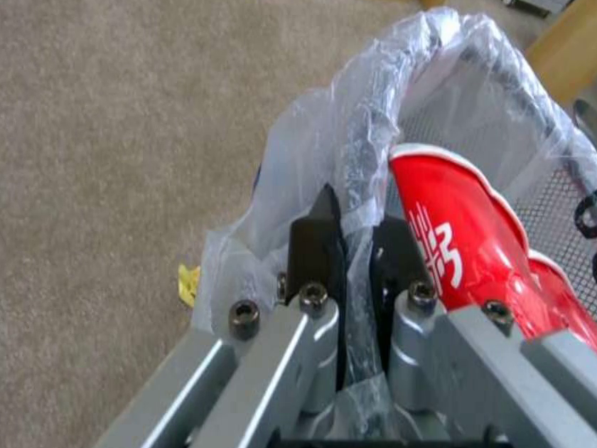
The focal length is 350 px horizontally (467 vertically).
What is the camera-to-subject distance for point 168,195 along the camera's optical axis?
452mm

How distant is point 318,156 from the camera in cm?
14.9

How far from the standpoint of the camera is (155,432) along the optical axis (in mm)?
66

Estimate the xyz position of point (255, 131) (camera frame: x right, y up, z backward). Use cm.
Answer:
(-6.7, 11.1, -55.3)

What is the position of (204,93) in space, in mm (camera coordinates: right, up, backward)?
(-142, 149, -532)

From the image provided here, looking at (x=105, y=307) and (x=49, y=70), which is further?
(x=49, y=70)

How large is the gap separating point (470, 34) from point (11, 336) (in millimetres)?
416

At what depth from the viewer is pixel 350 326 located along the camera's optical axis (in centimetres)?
10.9

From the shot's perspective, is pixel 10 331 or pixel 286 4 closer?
pixel 10 331

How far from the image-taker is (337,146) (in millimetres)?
136

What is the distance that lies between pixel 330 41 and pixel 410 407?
0.716 m

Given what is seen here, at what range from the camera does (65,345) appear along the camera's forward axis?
0.351 m

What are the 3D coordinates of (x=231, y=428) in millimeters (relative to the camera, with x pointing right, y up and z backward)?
(-12, -28, -64)

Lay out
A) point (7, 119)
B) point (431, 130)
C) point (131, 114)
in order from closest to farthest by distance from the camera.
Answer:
1. point (431, 130)
2. point (7, 119)
3. point (131, 114)

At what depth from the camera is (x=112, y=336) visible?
0.372m

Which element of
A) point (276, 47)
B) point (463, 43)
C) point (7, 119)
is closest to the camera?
point (463, 43)

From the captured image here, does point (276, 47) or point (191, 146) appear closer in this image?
point (191, 146)

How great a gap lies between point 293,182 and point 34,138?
389 mm

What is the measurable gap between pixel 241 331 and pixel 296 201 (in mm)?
69

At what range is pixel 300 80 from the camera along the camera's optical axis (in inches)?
25.35

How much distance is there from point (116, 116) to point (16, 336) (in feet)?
0.722

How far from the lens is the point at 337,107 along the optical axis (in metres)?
0.146

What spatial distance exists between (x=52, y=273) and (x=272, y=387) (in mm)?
385
